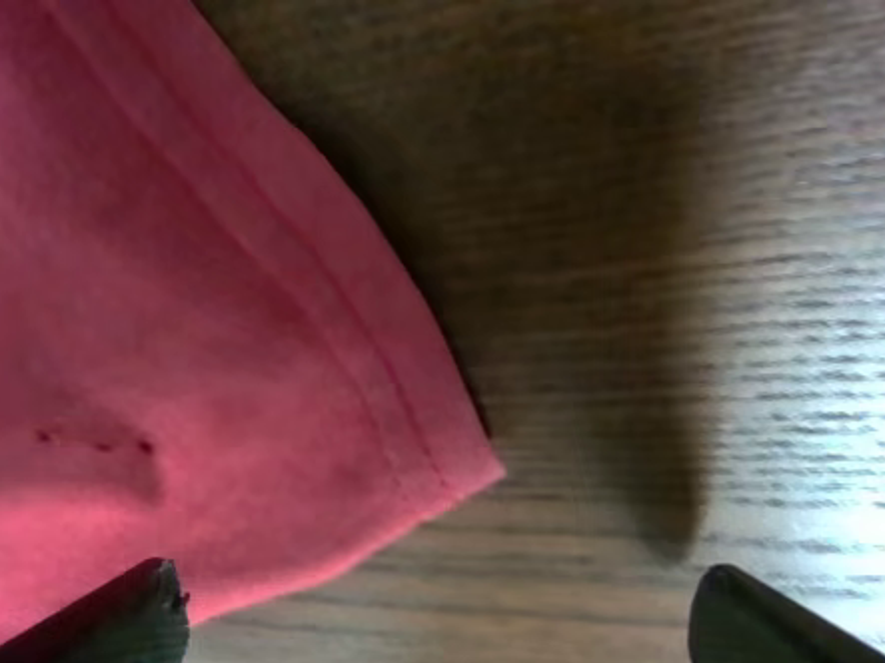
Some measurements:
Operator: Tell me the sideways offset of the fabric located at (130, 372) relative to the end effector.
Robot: Left by 5 cm.
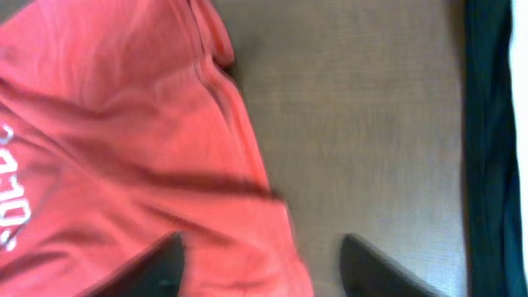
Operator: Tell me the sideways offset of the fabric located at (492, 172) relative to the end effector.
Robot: Right by 15 cm.
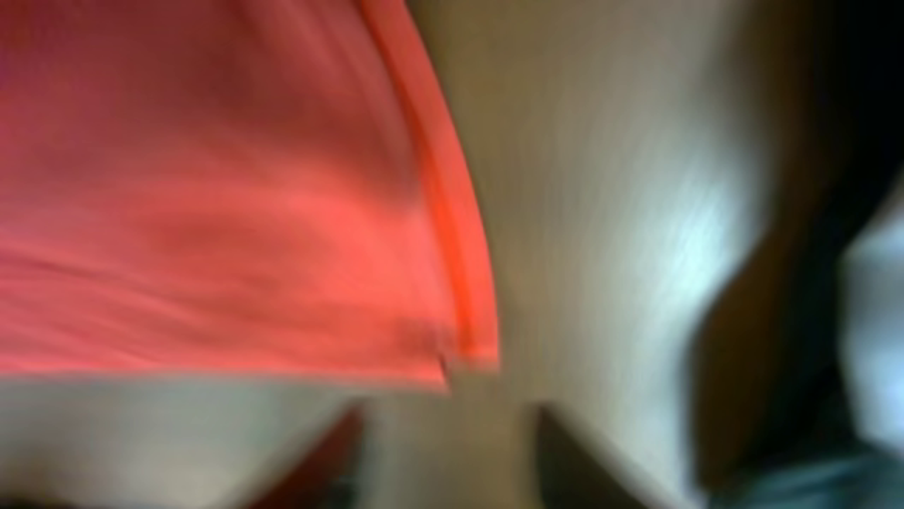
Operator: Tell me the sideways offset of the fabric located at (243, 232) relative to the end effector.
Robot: Left by 7 cm.
